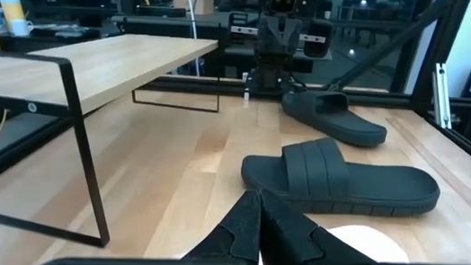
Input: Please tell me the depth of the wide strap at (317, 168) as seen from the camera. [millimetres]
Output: Looks like 336 millimetres.
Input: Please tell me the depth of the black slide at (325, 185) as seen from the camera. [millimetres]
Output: Looks like 330 millimetres.
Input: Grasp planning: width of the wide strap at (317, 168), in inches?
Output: Somewhere near 2.6 inches.
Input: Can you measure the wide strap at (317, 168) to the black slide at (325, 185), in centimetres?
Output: About 2.1 centimetres.
